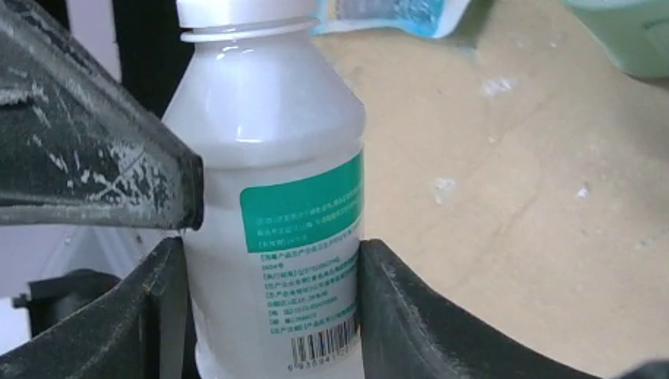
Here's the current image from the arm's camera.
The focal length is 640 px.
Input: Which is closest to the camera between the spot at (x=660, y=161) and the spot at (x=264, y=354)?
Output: The spot at (x=264, y=354)
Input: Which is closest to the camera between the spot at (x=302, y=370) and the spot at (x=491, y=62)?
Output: The spot at (x=302, y=370)
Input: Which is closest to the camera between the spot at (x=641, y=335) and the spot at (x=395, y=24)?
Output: The spot at (x=641, y=335)
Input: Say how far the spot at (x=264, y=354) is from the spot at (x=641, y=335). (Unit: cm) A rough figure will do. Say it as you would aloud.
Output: Twenty-four centimetres
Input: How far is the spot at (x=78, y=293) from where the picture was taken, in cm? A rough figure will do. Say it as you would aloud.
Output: Forty centimetres
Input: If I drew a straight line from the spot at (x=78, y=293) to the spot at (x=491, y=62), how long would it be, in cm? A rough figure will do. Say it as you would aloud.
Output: Thirty centimetres
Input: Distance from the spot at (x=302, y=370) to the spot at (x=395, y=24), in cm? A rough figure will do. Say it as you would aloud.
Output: Thirty-five centimetres
